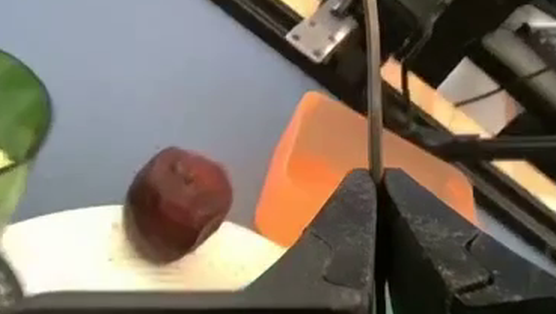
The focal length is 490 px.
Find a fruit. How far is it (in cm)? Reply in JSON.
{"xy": [180, 192], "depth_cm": 28.1}
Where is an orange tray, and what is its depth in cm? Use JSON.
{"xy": [320, 151], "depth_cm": 45.4}
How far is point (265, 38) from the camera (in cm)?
56.3
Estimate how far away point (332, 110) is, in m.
0.433
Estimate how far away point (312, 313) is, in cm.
3.5
